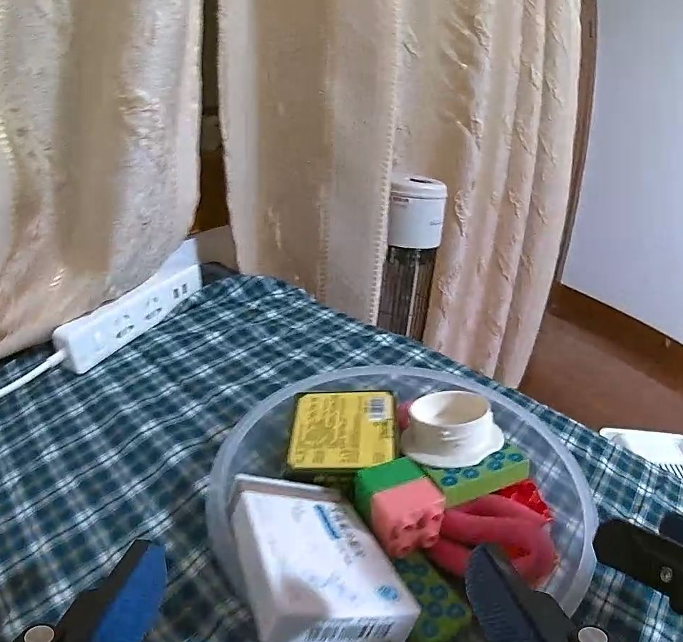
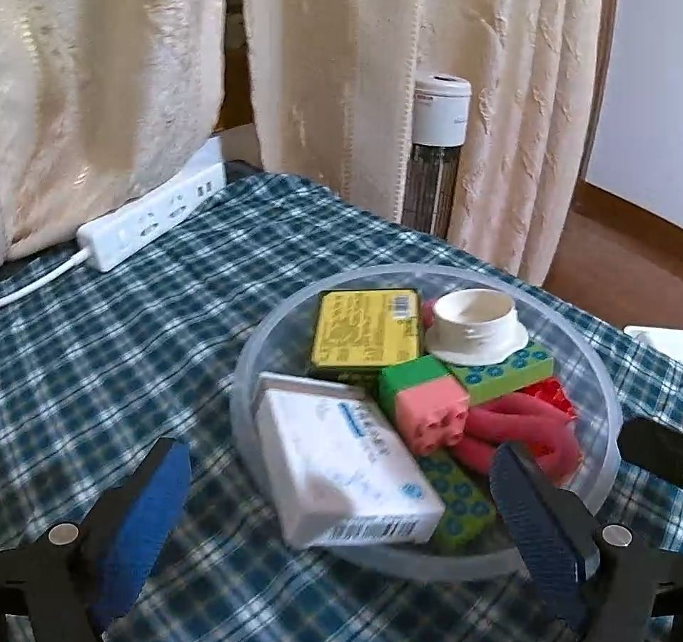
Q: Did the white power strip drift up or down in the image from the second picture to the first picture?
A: Down.
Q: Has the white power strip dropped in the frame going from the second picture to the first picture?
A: Yes.
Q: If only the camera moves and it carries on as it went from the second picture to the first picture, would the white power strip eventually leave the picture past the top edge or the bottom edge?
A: The bottom edge.
